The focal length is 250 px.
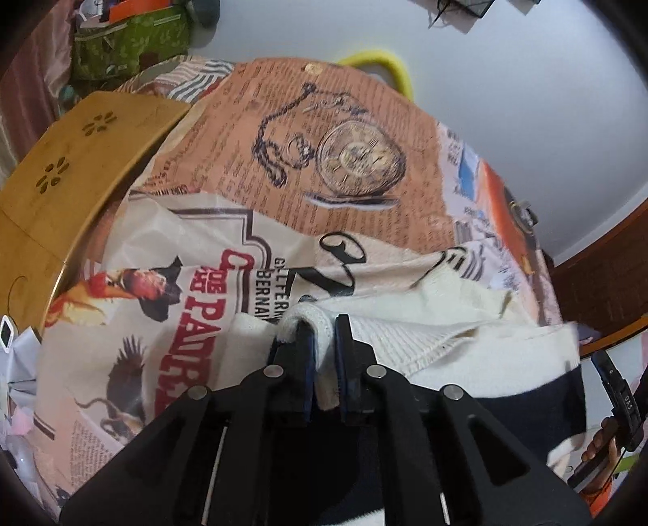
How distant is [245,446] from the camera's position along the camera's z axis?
0.05 metres

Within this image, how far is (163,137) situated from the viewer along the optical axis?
30.9 centimetres

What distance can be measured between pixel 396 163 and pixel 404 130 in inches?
4.31

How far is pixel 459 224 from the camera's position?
32.1 centimetres

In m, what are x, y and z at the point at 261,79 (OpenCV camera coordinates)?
(-0.106, -0.308, 0.330)

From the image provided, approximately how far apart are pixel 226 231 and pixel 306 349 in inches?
7.63

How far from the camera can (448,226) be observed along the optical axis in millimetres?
317

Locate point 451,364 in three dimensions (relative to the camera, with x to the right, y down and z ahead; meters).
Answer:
(0.086, 0.070, 0.143)

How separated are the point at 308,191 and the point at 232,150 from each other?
0.377 ft

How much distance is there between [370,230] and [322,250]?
2.85 inches

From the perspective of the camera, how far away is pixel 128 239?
185 mm

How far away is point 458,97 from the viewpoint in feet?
2.92

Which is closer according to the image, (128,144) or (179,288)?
(179,288)

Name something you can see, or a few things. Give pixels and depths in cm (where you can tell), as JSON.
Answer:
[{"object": "wooden tray table", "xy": [61, 170]}, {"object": "printed cloth", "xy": [324, 162], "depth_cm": 34.2}, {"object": "yellow hoop", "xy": [385, 65]}, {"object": "green bag", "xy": [130, 45]}]

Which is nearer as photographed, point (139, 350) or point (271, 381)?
point (271, 381)

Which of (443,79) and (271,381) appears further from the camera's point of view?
(443,79)

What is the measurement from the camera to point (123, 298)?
0.16 m

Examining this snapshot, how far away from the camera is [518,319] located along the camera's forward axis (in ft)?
0.80
